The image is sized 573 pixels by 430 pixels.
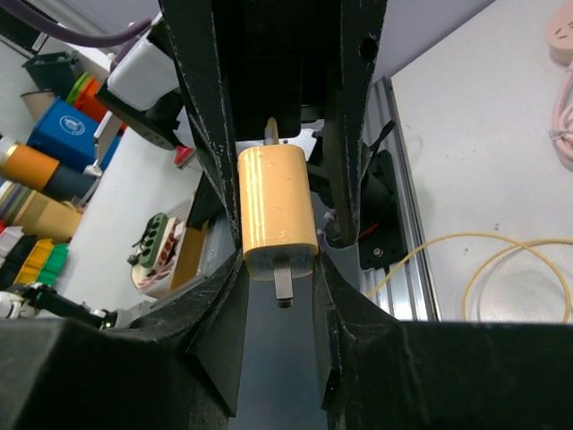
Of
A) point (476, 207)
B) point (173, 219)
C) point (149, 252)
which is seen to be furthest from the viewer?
point (173, 219)

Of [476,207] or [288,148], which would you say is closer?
[288,148]

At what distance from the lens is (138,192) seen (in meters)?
2.093

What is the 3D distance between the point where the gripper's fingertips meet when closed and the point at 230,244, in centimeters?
70.2

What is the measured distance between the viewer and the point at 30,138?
2287 mm

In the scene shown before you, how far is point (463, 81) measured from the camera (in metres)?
0.527

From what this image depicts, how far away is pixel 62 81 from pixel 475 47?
2.992 metres

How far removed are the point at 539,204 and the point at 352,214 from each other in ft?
1.034

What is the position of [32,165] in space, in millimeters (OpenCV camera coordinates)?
(-1650, -303, 2203)

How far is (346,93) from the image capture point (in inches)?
5.79

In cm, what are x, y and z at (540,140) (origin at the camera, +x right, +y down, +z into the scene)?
(28.1, -8.3, 39.6)

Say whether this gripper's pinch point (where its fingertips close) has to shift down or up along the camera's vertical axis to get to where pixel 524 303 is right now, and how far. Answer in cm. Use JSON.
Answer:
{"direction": "down", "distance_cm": 6.8}

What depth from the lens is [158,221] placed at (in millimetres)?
1432

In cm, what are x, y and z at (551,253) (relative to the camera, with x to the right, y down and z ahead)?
(24.9, 3.8, 33.5)

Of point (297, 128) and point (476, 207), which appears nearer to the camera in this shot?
point (297, 128)

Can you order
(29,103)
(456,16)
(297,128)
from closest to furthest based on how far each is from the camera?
(297,128) → (456,16) → (29,103)

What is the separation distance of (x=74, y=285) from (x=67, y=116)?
4.286 ft

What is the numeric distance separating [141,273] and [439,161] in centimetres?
121.1

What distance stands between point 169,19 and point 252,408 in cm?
13.7

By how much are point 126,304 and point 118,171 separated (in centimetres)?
136.6

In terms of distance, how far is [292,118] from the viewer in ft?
0.641

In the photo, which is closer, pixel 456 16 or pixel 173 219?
pixel 456 16

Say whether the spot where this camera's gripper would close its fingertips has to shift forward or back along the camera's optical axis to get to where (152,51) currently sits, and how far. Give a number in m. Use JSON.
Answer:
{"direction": "forward", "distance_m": 0.160}

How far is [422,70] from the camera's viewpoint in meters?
0.610

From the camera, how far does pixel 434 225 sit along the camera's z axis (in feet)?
1.472

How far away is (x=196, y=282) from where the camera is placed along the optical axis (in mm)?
818

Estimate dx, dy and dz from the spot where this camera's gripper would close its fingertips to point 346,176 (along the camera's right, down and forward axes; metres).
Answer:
(0.028, -0.034, 0.001)
